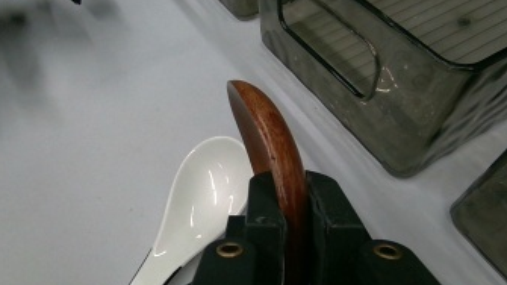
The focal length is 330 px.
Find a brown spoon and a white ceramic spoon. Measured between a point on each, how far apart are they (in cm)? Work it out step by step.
Brown spoon: at (271, 147), depth ~ 9.0 cm
White ceramic spoon: at (209, 191), depth ~ 16.3 cm
Difference in the image plane ~ 3.2 cm
Depth difference = 16.3 - 9.0 = 7.3 cm
Distance = sqrt(difference in the image plane**2 + depth difference**2) = sqrt(3.2**2 + 7.3**2) = 8.0 cm
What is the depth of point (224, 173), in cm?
16.4
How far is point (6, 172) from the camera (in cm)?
20.5
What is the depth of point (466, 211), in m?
0.145
